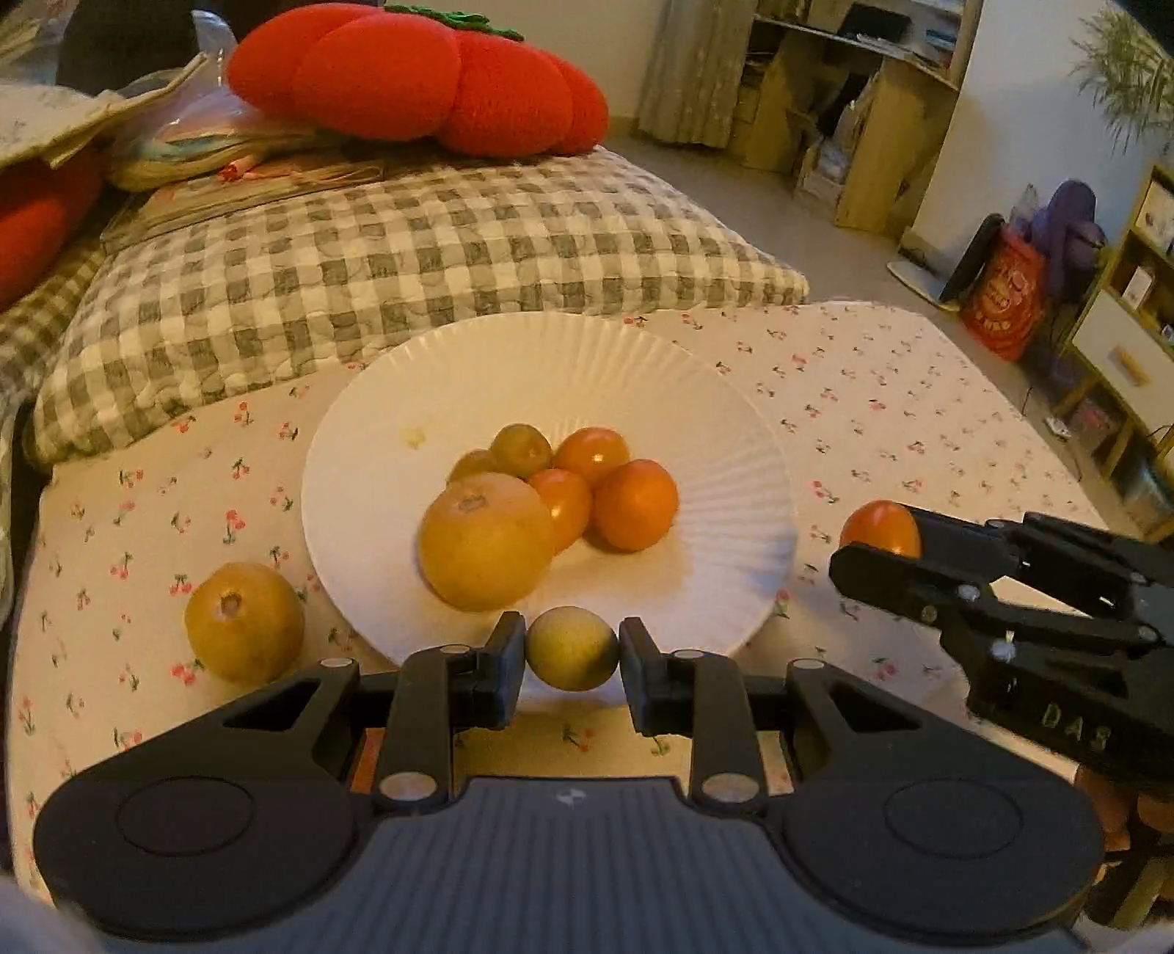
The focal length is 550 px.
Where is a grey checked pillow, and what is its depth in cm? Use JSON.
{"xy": [410, 257], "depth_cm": 30.8}
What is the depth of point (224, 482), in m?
0.250
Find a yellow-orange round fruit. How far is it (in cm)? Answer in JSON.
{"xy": [483, 544], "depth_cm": 18.6}
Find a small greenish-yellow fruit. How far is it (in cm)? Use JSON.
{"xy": [571, 650], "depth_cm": 12.7}
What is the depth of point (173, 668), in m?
0.190
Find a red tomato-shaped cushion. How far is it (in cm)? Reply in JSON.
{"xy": [417, 78], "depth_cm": 29.8}
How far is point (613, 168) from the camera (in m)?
0.429
